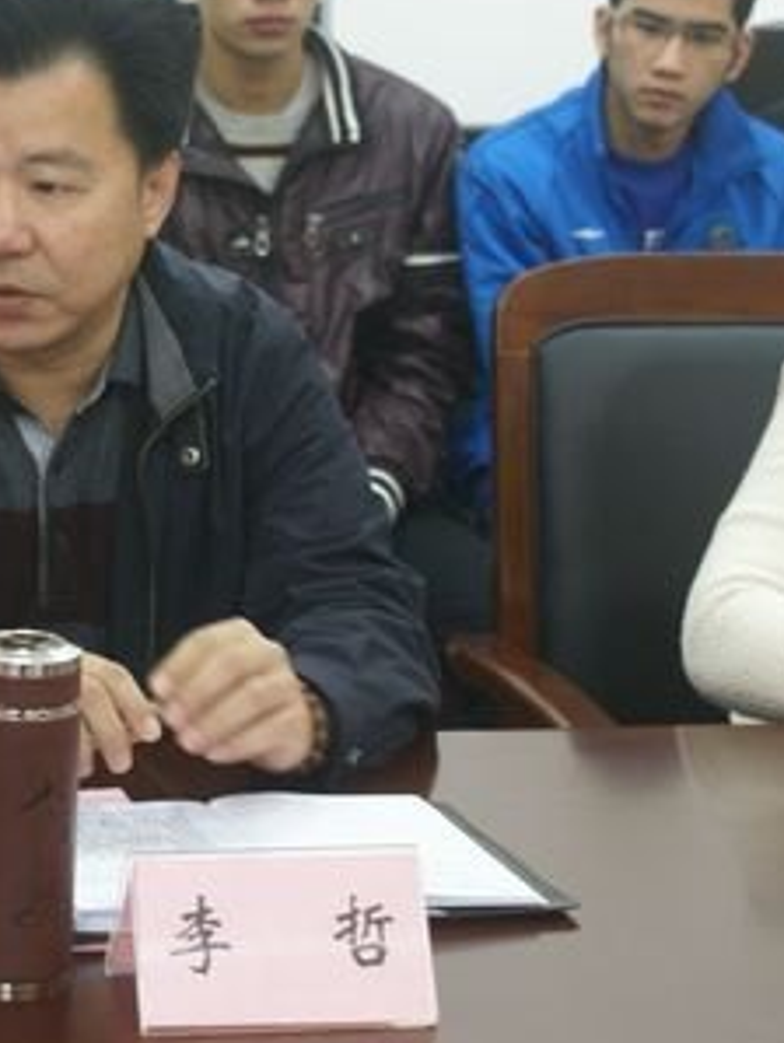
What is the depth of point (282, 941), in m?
1.838
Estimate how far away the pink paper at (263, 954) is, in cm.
188.4
